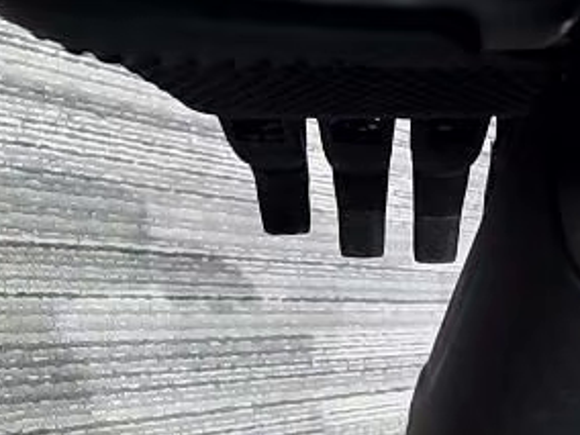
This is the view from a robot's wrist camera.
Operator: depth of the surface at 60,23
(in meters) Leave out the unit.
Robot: 0.061
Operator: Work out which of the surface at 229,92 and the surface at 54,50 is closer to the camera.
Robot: surface at 229,92
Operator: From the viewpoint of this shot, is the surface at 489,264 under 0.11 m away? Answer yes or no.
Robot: yes
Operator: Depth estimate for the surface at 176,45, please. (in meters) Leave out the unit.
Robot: 0.063
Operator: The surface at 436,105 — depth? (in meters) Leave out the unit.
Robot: 0.072
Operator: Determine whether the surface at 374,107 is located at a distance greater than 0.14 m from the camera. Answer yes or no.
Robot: no
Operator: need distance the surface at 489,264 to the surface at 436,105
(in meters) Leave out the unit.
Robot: 0.022
